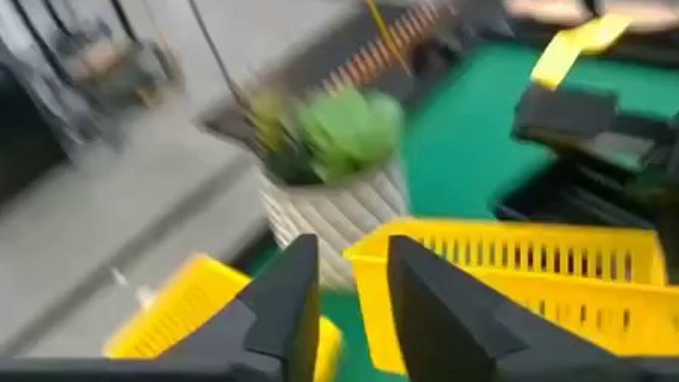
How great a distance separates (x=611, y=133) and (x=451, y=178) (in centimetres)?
35.8

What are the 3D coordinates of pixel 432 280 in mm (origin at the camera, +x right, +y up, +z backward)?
(15, -15, -82)

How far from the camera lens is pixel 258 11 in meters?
3.100

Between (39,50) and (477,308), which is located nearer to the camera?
(477,308)

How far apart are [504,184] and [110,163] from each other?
87.22 inches

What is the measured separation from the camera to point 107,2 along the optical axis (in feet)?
9.750

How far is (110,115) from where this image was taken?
106.75 inches

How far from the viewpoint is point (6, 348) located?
1.587m

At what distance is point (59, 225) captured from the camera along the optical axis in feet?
6.670

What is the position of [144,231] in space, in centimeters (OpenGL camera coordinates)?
(-77.8, -16.2, -190.0)

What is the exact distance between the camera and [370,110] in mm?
412

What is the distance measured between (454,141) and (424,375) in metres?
0.548

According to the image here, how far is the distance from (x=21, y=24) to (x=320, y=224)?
284.4 cm

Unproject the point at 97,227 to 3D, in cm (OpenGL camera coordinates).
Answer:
(-101.2, -15.1, -197.8)

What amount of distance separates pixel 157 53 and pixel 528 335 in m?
3.204

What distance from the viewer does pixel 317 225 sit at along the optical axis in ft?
1.303

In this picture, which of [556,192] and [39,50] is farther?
[39,50]

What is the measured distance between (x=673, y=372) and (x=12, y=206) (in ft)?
8.737

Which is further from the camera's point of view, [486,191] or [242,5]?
[242,5]

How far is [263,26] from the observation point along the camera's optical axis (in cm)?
290.2

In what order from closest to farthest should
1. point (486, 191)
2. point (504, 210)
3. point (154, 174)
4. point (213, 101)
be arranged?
1. point (504, 210)
2. point (486, 191)
3. point (154, 174)
4. point (213, 101)

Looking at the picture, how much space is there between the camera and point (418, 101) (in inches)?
26.37

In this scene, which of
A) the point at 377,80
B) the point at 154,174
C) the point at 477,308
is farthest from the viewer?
the point at 154,174
